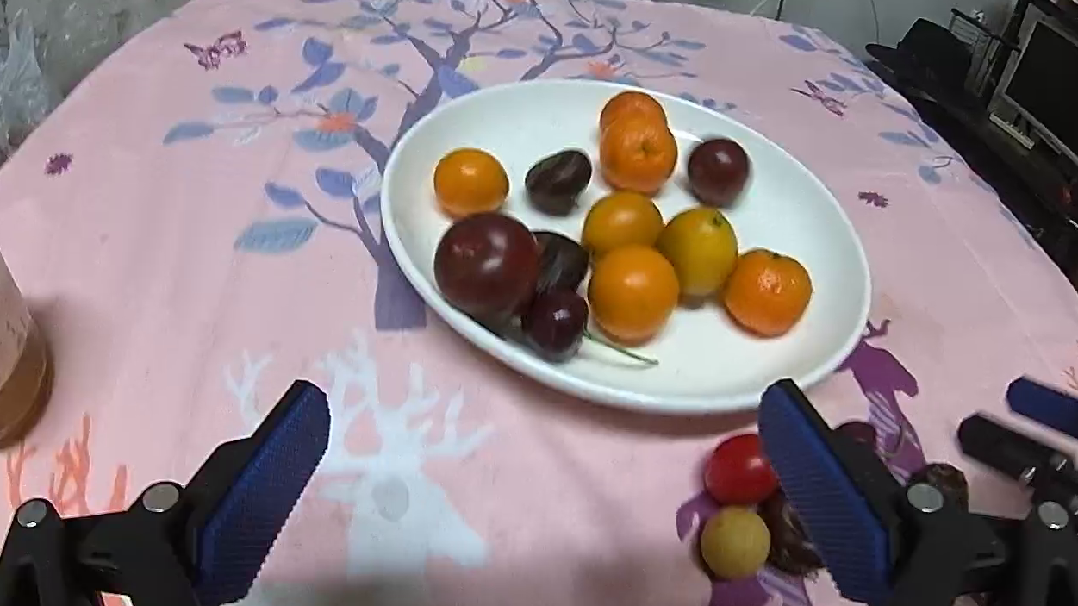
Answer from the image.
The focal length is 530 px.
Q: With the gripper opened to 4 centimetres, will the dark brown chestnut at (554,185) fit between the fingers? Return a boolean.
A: true
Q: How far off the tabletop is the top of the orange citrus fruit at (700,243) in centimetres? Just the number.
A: 5.1
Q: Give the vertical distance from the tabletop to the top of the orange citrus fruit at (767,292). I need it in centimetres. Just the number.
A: 3.7
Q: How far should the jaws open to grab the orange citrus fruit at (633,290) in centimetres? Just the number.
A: 3.8
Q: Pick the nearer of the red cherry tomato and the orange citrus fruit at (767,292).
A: red cherry tomato
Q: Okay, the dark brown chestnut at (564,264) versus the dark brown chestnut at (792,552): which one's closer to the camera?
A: dark brown chestnut at (792,552)
